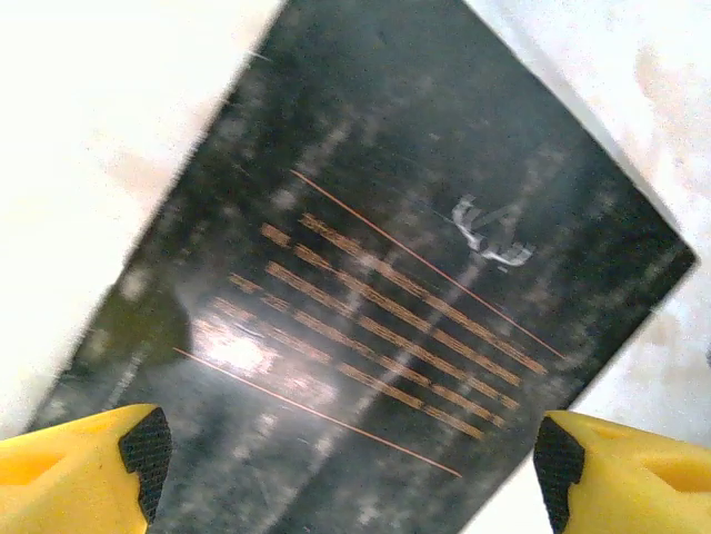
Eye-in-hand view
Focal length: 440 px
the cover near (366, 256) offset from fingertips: 4 millimeters right, 23 millimeters up and 39 millimeters forward
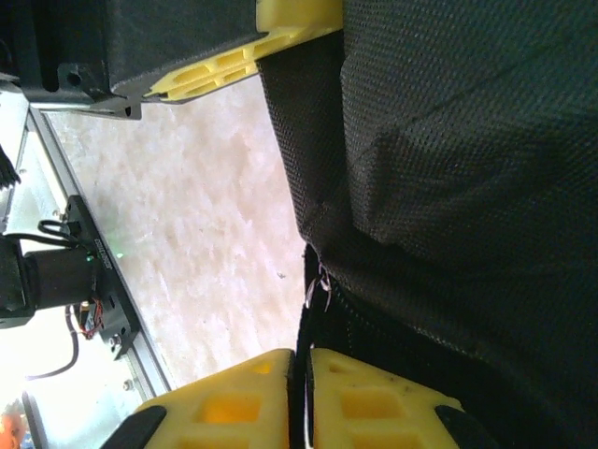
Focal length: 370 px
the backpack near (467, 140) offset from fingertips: 23 millimeters right, 61 millimeters up and 16 millimeters back
